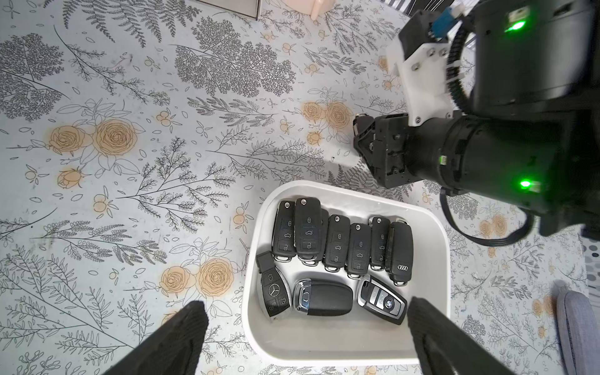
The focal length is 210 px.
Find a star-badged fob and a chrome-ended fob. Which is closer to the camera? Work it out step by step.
Star-badged fob: pixel (273, 289), depth ≈ 24.6 cm
Chrome-ended fob: pixel (380, 300), depth ≈ 28.4 cm
Compare the depths: 24.6 < 28.4
Answer: star-badged fob
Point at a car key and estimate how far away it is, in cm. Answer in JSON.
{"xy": [359, 250], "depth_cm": 28.5}
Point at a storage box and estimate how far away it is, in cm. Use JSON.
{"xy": [355, 339], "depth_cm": 25.2}
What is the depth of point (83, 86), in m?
0.232
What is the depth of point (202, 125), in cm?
26.5
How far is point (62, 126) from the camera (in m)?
0.222
